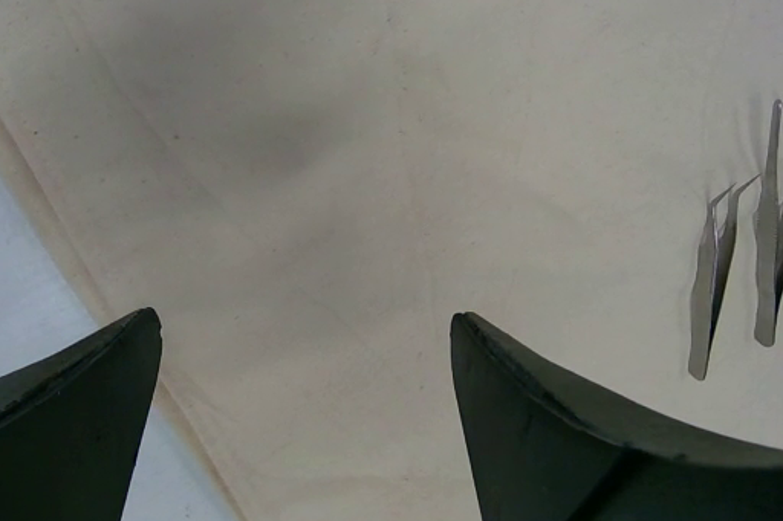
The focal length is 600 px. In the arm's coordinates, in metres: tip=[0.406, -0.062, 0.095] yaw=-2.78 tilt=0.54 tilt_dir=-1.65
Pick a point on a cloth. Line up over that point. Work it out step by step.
Cloth: pixel (311, 118)
Spot straight below the gripper: (263, 219)
Error right in the picture ≈ 0.018 m
Error up in the picture ≈ 0.036 m
Picture right, in the arm's axes = (cos(yaw), sin(yaw)) = (cos(-2.78), sin(-2.78)) = (-0.935, -0.354)
Picture up, in the arm's axes = (-sin(yaw), cos(yaw)) = (0.354, -0.935)
Move = error right * picture right + error up * picture up = 0.018 * (-0.935, -0.354) + 0.036 * (0.354, -0.935) = (-0.004, -0.040) m
Target = tip + move = (0.406, -0.062) + (-0.004, -0.040) = (0.402, -0.102) m
Length of the move = sqrt((-0.004)^2 + (-0.040)^2) = 0.040 m
Lined up to begin with (within 0.02 m)? 0.040 >= 0.02, so no
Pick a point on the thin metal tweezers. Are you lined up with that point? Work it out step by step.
Thin metal tweezers: pixel (716, 251)
Spot straight below the gripper: (263, 219)
Error right in the picture ≈ 0.213 m
Error up in the picture ≈ -0.034 m
Picture right, in the arm's axes = (cos(yaw), sin(yaw)) = (cos(-2.78), sin(-2.78)) = (-0.935, -0.354)
Picture up, in the arm's axes = (-sin(yaw), cos(yaw)) = (0.354, -0.935)
Move = error right * picture right + error up * picture up = 0.213 * (-0.935, -0.354) + (-0.034) * (0.354, -0.935) = (-0.211, -0.044) m
Target = tip + move = (0.406, -0.062) + (-0.211, -0.044) = (0.195, -0.106) m
Length of the move = sqrt((-0.211)^2 + (-0.044)^2) = 0.216 m
Lined up (within 0.02 m)? 0.216 >= 0.02, so no
